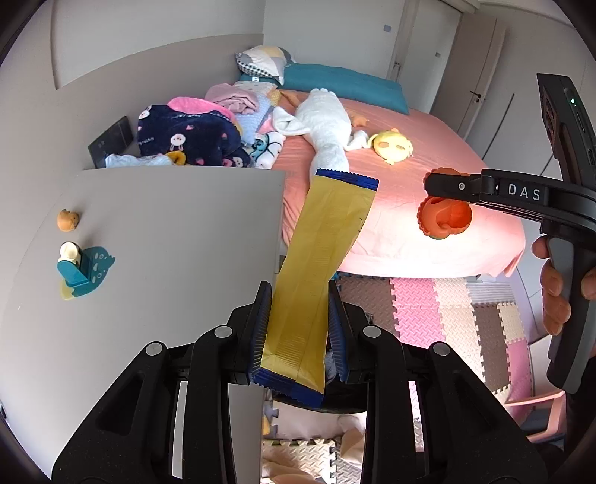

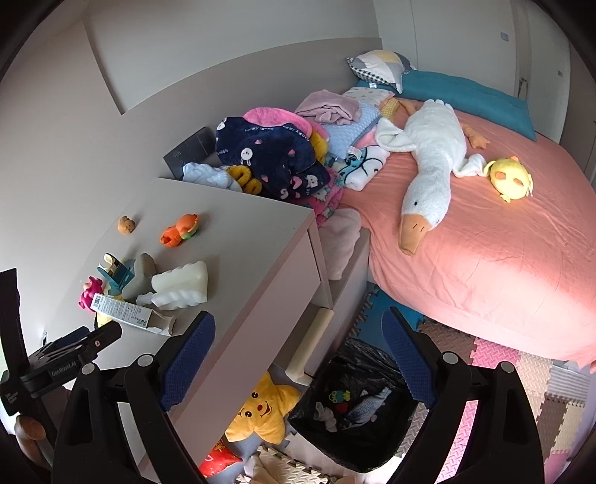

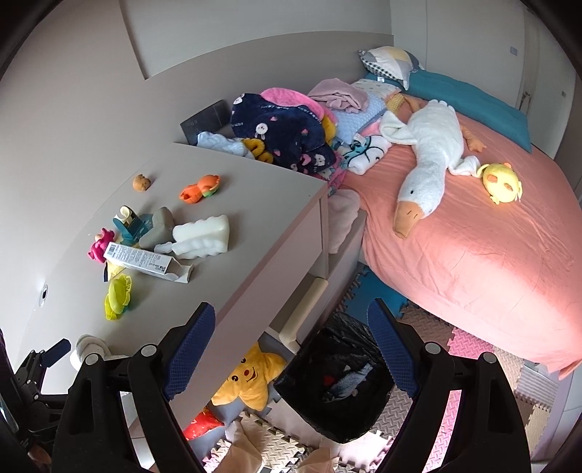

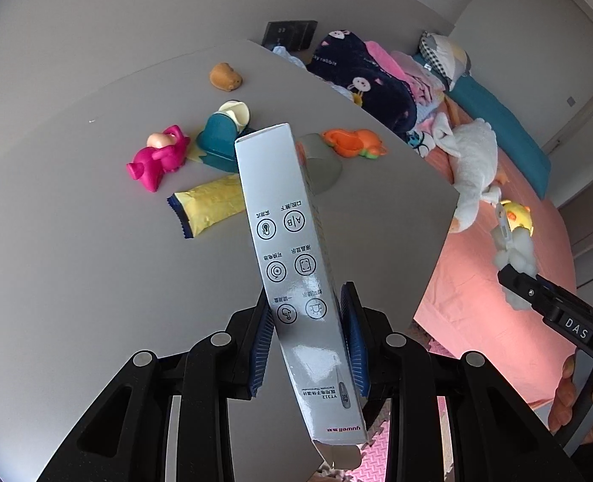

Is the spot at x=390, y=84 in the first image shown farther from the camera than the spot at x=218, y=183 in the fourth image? yes
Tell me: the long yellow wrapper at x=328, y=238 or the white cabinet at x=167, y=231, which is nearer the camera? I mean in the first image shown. the long yellow wrapper
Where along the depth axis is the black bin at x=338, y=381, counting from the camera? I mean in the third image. 733 millimeters
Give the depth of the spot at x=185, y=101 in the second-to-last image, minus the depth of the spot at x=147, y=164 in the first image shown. 95 millimeters
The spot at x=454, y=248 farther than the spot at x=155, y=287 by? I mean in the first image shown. 692 millimeters
